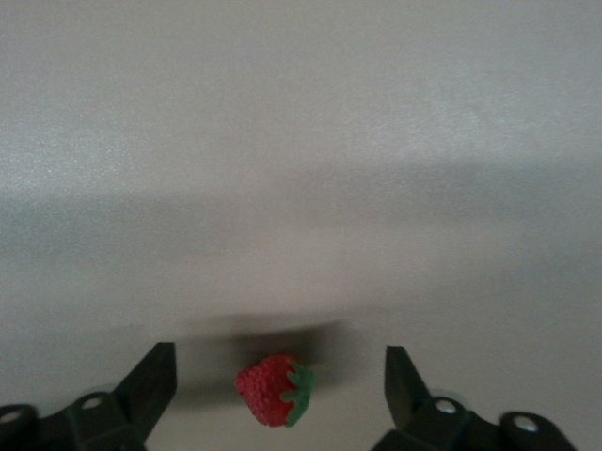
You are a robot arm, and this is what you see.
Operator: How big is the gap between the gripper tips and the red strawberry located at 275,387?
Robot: about 0.4 inches
